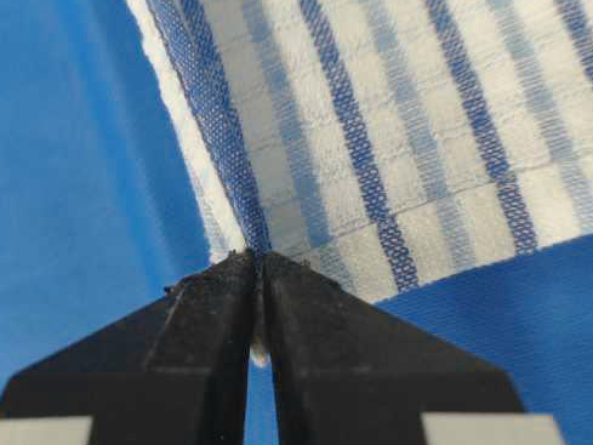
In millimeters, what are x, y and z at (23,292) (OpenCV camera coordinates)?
(-79, 20, 223)

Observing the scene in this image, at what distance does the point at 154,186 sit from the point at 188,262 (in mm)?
23

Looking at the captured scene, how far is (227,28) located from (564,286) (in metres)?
0.104

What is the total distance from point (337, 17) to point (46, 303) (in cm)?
11.2

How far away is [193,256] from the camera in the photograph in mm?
209

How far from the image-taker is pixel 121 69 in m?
0.216

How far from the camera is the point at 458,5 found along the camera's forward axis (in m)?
0.197

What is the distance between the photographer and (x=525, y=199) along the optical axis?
0.192m

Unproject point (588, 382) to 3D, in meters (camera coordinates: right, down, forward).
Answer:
(0.067, 0.037, 0.183)

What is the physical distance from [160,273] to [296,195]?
0.148 ft

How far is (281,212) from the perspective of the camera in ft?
0.638

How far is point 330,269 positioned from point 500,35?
0.070 m

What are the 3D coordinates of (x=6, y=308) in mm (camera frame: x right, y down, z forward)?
(-84, 25, 225)

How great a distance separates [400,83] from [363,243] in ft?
0.132

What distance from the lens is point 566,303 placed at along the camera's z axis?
18.8 cm

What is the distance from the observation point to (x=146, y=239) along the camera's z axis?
213 mm

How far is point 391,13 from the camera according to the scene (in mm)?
197

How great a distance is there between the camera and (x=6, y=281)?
22.5 cm
